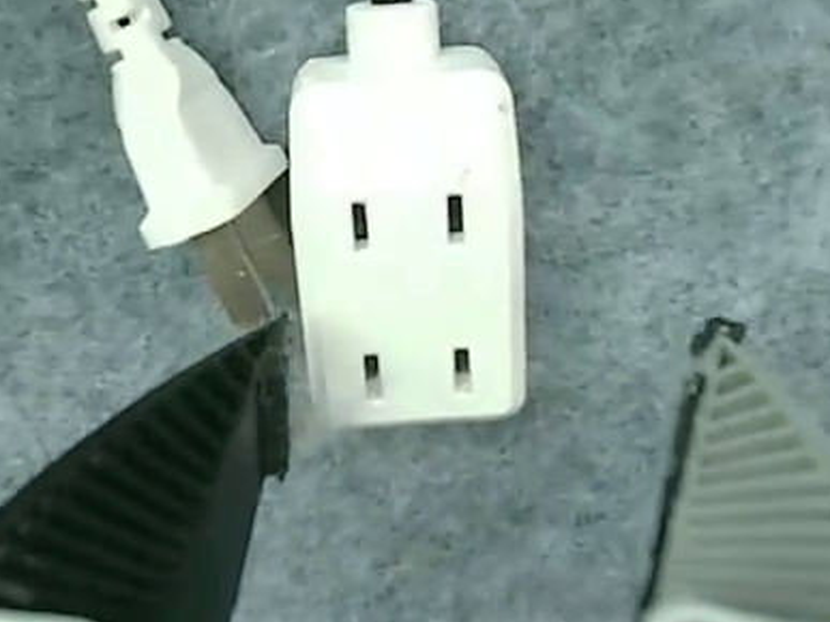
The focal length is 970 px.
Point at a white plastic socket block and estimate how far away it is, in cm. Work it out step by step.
Location: (399, 123)
Opposite edges: (394, 4), (420, 422)
Size in pixels = √((420 - 394)² + (422 - 4)²) = 419 px
Actual size ≈ 5.5 cm
Depth = focal length · actual size / size in pixels = 970 · 5.5 / 419 = 12.7 cm
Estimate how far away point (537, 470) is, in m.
0.16
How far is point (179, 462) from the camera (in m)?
0.10
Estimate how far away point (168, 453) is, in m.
0.10
